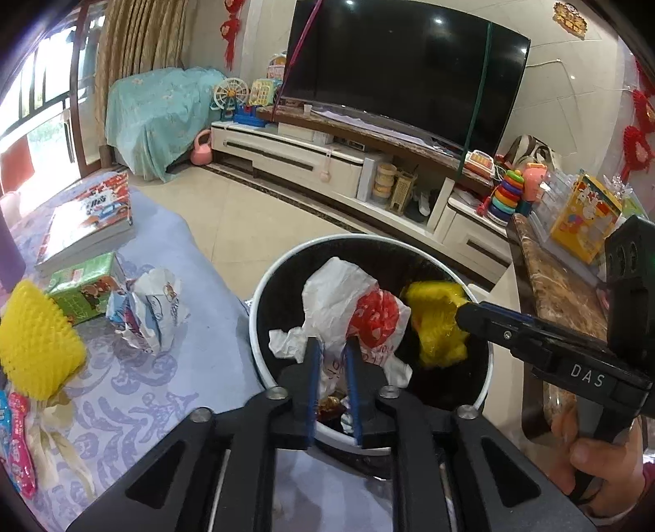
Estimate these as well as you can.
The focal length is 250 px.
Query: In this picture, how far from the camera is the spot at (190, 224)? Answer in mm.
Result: approximately 1012 millimeters
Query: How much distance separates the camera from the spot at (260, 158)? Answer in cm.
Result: approximately 124.7 centimeters
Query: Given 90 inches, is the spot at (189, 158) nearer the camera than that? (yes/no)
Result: yes
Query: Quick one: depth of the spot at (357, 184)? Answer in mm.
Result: approximately 1067 millimeters
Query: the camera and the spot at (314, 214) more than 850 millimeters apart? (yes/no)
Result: yes
